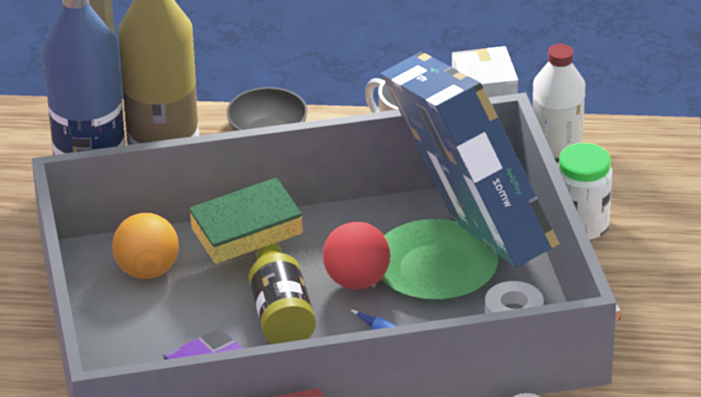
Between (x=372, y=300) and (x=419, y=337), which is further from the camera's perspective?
(x=372, y=300)

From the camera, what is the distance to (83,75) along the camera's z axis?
10.304 ft

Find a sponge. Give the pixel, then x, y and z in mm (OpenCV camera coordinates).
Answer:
(245, 220), at (-122, 26, 3148)

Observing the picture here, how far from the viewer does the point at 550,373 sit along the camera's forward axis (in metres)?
3.009

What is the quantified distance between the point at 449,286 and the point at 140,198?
15.29 inches

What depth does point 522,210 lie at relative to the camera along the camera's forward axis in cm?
297.0

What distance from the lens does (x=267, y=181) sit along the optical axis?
3.197m

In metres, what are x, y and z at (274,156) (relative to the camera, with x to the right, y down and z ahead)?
(-0.092, -0.050, 3.237)

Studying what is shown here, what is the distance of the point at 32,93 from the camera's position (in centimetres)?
456.7

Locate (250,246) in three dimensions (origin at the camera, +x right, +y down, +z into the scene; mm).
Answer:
(-116, 56, 3148)

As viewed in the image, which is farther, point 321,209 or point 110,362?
point 321,209

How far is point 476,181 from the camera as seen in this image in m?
2.954

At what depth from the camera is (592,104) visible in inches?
177.92

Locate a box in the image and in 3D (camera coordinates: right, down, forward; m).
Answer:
[470,157], at (0.131, -0.045, 2.948)

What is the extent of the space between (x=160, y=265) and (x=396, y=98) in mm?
341

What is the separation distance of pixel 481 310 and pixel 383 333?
238 millimetres

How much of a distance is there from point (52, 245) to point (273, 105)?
1.582ft

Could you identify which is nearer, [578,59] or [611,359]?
[611,359]

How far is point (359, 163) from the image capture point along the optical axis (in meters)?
3.269
